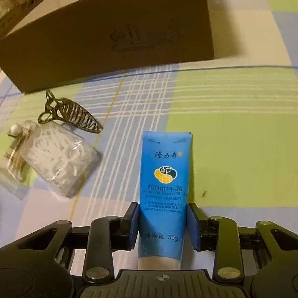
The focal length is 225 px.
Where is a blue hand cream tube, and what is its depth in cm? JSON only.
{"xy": [165, 187], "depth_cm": 13.6}
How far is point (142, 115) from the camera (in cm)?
24.3
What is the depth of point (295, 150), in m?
0.18
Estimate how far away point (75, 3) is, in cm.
19.9
